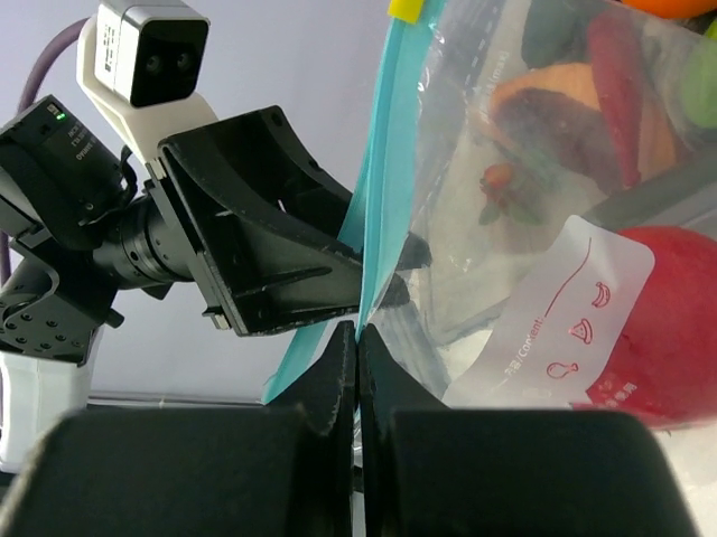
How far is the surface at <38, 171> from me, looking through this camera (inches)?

about 8.6 inches

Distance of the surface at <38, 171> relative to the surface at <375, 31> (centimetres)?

about 47.0 centimetres

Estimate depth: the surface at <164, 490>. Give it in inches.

about 1.2 inches

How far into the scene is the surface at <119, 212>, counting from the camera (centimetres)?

about 24.8 centimetres

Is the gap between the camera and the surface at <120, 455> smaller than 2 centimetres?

no

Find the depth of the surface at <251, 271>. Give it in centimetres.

about 20.5 centimetres

